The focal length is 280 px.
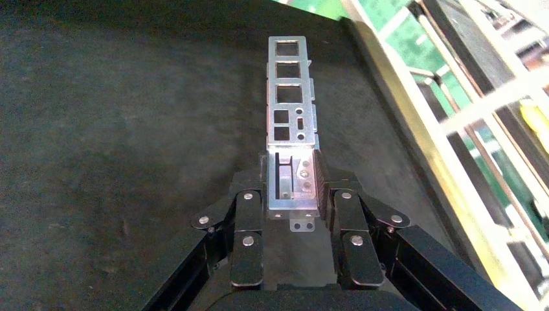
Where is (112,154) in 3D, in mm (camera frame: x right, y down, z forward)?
(-93, -3, 160)

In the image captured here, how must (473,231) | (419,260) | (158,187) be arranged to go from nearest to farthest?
(419,260)
(158,187)
(473,231)

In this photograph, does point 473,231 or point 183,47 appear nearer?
point 183,47

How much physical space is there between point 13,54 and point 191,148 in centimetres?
11.0

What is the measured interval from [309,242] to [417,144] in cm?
21.6

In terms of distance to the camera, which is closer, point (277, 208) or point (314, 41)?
point (277, 208)

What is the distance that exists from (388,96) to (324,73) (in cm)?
10.1

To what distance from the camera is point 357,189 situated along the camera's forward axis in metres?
0.13

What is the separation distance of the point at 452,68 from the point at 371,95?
77.9 cm

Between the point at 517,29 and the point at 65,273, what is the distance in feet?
5.40

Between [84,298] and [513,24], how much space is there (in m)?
1.66

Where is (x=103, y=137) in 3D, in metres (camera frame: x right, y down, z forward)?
(-0.099, -0.013, 0.162)

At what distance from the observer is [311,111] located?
7.00 inches

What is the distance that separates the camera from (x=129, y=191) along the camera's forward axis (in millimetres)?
156

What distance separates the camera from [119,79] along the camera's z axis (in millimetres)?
183

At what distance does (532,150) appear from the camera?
2.402 feet

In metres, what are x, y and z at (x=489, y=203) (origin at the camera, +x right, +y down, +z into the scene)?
(0.992, 0.205, 1.294)

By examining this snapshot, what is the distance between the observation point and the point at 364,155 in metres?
0.28

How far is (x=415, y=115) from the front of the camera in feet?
1.20

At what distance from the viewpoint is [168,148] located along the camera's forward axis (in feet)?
0.59

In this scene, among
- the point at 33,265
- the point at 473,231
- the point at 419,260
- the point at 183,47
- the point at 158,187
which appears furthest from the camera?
the point at 473,231

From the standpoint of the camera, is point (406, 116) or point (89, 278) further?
point (406, 116)

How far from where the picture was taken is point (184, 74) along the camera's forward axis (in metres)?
0.21
